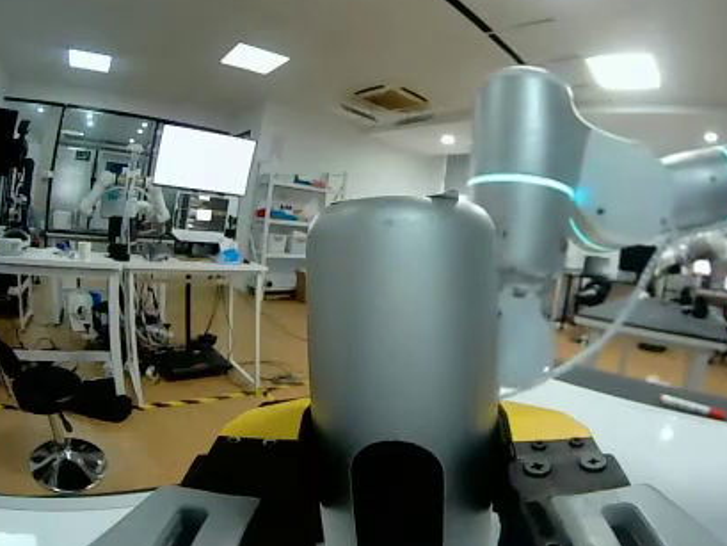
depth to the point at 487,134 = 0.30 m
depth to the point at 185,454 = 1.37 m
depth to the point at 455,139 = 5.17 m
